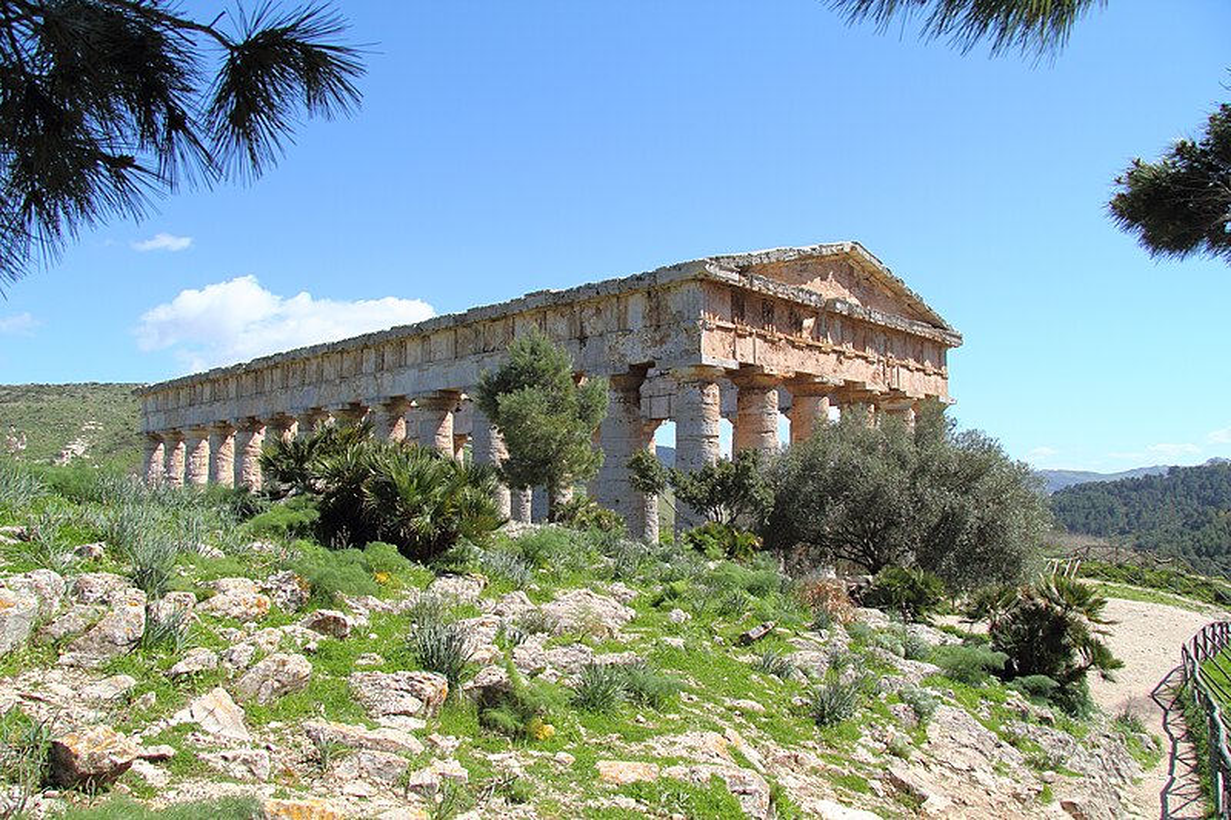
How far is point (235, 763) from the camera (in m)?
5.016
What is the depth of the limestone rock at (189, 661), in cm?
596.9
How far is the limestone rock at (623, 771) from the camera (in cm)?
594.5
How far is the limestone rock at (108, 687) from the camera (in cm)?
542.6
